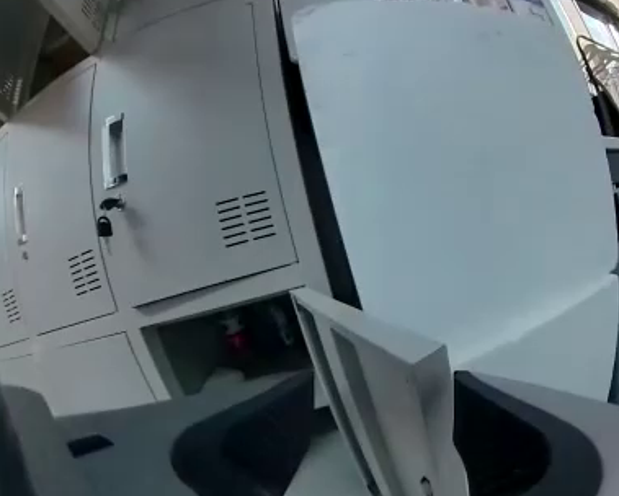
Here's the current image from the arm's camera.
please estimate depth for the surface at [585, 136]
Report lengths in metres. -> approximately 0.23 metres
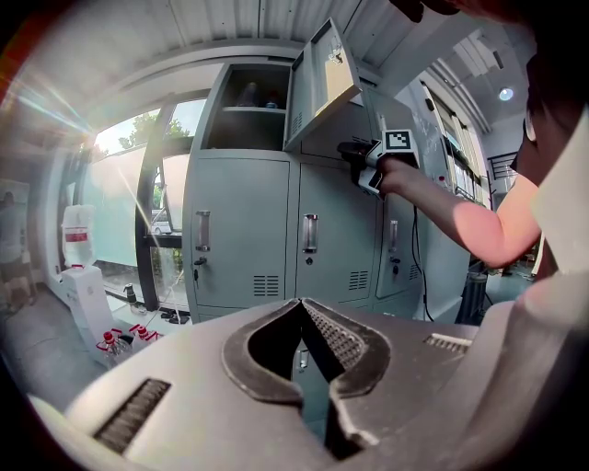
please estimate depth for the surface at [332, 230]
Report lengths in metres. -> approximately 0.40 metres
